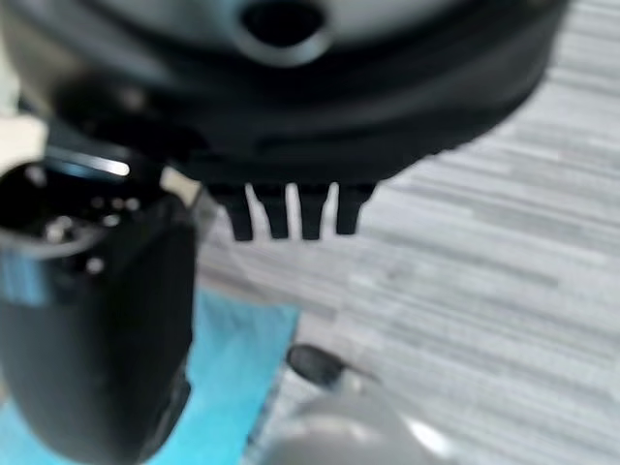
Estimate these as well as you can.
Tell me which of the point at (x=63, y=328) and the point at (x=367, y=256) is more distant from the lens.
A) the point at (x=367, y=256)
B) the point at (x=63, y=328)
A) the point at (x=367, y=256)
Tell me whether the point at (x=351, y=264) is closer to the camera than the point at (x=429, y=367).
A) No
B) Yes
A) No
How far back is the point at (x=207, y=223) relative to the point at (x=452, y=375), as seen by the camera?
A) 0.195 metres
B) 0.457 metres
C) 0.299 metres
A) 0.195 metres
